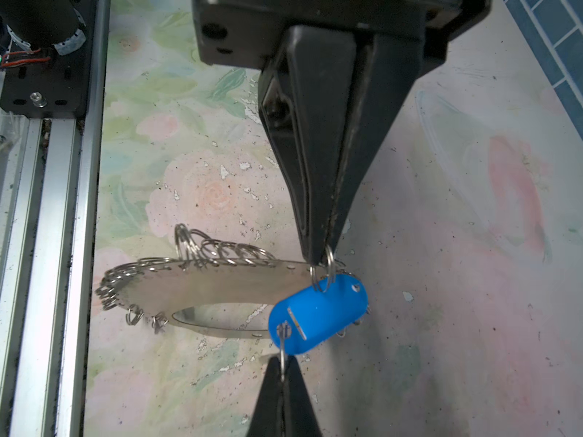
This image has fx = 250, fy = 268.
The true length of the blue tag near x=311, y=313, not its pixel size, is 4.7 cm.
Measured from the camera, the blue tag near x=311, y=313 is 10.9 cm away.
